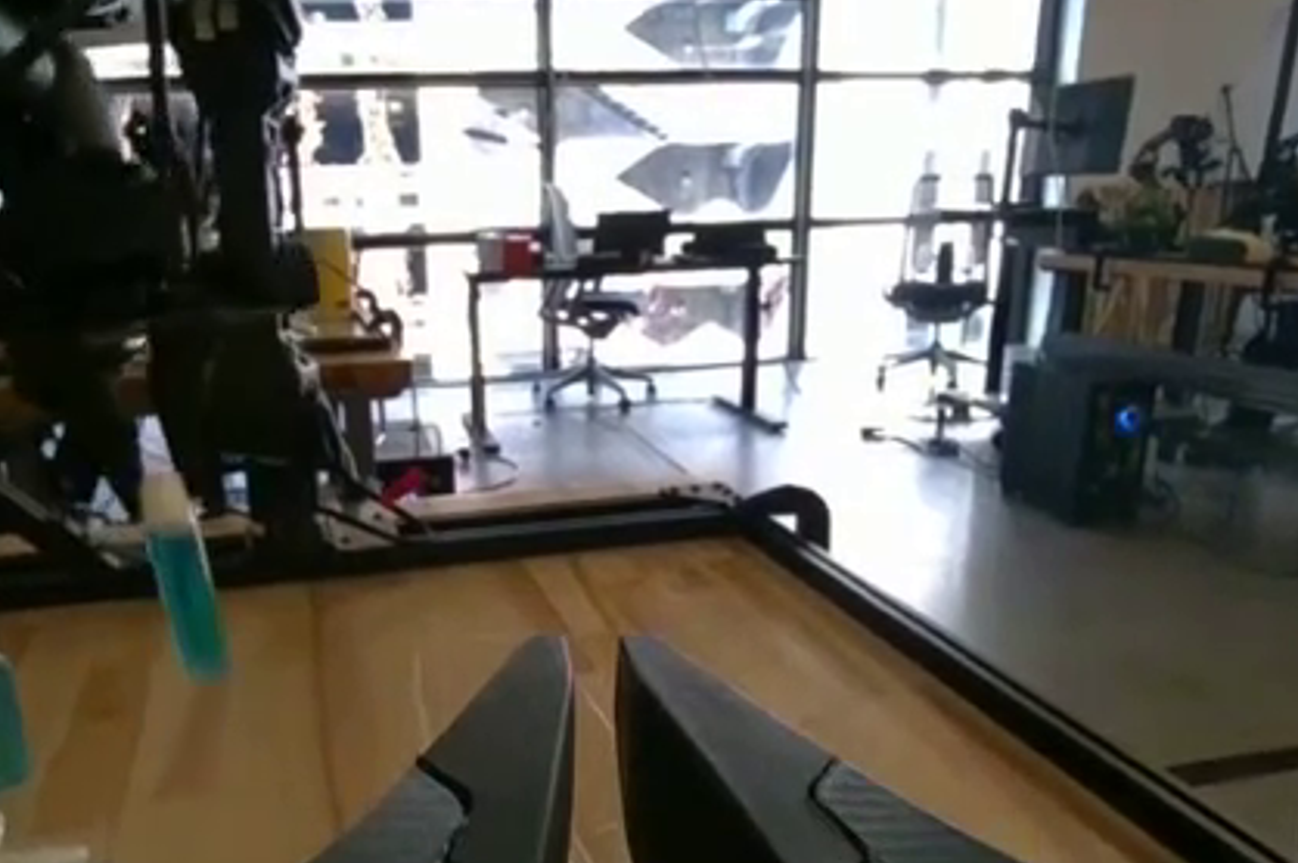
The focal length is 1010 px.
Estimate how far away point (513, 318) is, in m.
4.25
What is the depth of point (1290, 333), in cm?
295.8
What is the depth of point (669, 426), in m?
4.35
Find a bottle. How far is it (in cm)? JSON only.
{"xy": [178, 554], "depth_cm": 44.5}
